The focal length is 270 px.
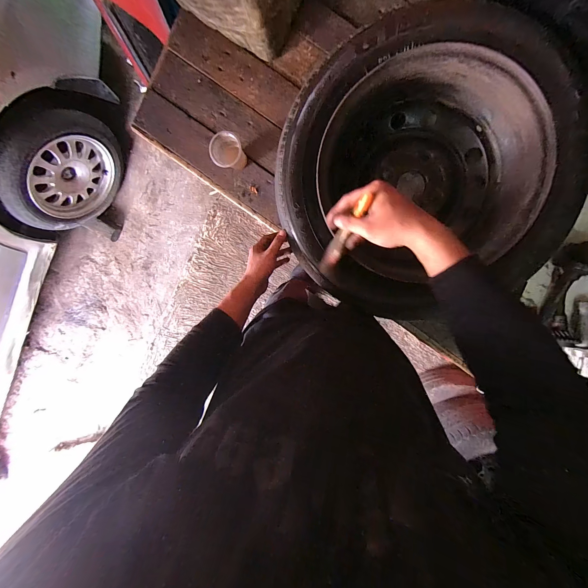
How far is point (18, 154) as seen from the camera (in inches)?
39.44

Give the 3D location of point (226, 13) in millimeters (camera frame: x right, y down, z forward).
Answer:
(-125, -520, 496)

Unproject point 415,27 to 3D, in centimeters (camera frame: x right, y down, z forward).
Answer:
(19.7, -43.2, 43.4)

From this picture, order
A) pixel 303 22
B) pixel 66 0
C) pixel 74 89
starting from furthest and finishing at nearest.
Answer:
pixel 74 89, pixel 66 0, pixel 303 22

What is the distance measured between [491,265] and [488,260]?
0.011 meters

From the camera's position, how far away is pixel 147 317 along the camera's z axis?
1585 millimetres

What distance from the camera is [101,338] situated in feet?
5.447

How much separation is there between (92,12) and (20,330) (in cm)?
152.8

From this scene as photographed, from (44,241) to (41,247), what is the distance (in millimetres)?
32

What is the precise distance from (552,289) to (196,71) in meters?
0.979

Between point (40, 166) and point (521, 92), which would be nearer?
point (521, 92)

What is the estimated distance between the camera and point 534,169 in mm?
447

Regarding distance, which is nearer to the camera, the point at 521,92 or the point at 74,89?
the point at 521,92

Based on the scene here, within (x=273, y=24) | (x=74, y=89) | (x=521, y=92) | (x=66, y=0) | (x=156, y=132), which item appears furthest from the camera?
(x=74, y=89)

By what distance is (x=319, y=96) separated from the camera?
1.531 feet

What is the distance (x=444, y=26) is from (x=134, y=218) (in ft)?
5.189

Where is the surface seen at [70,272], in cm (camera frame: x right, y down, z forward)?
(-133.0, -12.8, 159.6)

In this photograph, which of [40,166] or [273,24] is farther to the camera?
[40,166]

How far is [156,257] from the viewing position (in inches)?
60.73

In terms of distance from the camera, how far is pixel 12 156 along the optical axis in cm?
99.4

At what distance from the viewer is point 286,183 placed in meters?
0.502

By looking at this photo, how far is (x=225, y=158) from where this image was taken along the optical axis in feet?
2.124

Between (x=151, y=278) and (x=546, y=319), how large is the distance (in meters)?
1.711
